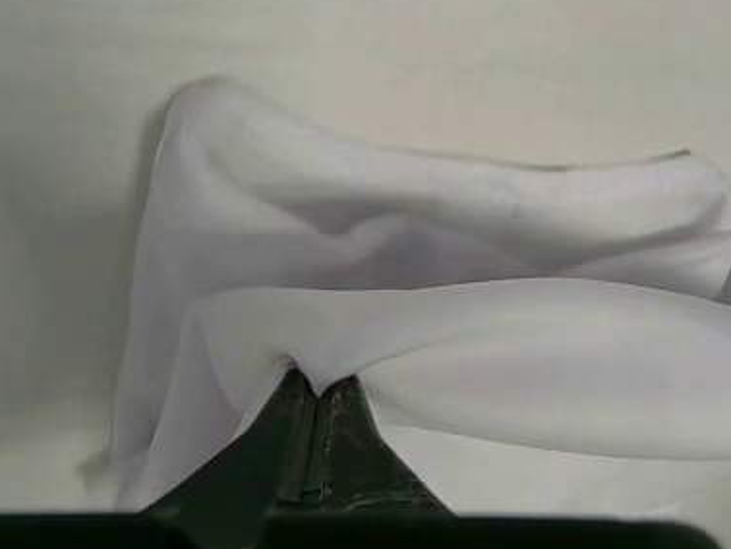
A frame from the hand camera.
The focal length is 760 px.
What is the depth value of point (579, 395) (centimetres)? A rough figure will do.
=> ~21 cm
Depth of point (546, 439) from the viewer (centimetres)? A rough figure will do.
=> ~22 cm
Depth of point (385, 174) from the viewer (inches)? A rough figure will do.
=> ~9 in
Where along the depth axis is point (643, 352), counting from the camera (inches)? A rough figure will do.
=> ~8 in
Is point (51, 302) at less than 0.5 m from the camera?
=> yep
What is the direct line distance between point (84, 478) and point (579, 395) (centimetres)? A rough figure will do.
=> ~16 cm
